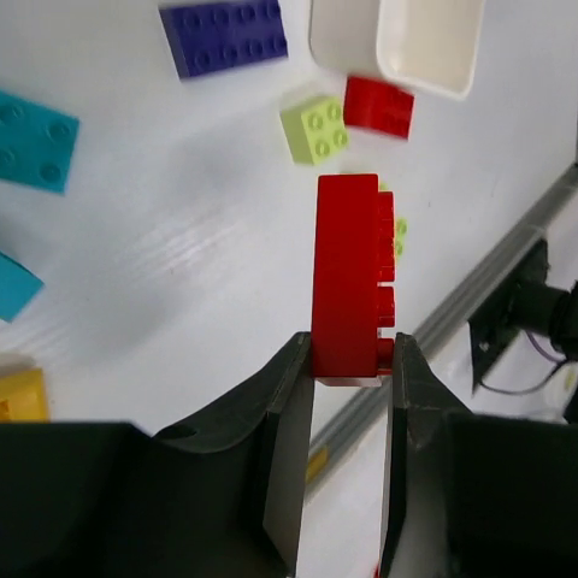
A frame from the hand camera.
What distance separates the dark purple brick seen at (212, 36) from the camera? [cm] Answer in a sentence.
From the viewpoint of this photo, the dark purple brick seen at (212, 36) is 22 cm away.
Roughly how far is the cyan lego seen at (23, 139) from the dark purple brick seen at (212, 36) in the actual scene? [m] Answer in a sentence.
The real-world distance between the cyan lego seen at (23, 139) and the dark purple brick seen at (212, 36) is approximately 0.10 m.
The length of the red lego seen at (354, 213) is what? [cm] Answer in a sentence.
The object referred to as the red lego seen at (354, 213) is roughly 6 cm long.
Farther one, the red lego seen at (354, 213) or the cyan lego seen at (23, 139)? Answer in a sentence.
Given the red lego seen at (354, 213) and the cyan lego seen at (23, 139), the farther one from the lens is the cyan lego.
